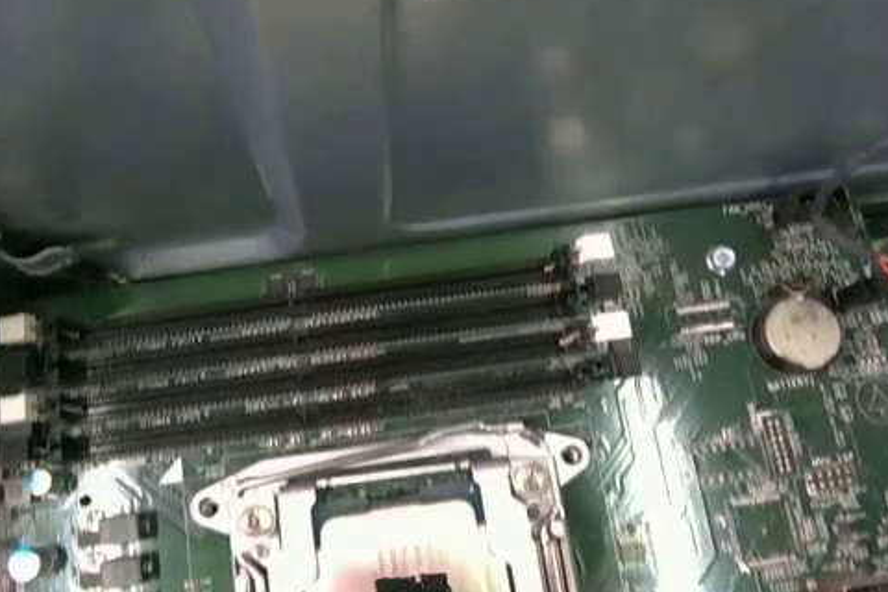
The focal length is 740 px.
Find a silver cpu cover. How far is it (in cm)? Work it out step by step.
Pixel: (461, 502)
Endpoints: (232, 553), (569, 551)
Size in the image = √((569 − 232)² + (553 − 551)²) = 337 px
Real size ≈ 8.3 cm
Depth = focal length × real size ÷ size in the image = 740 × 8.3 ÷ 337 = 18.2 cm
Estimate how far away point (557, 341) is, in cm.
19.4
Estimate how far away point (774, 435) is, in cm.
19.2
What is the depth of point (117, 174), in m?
0.151
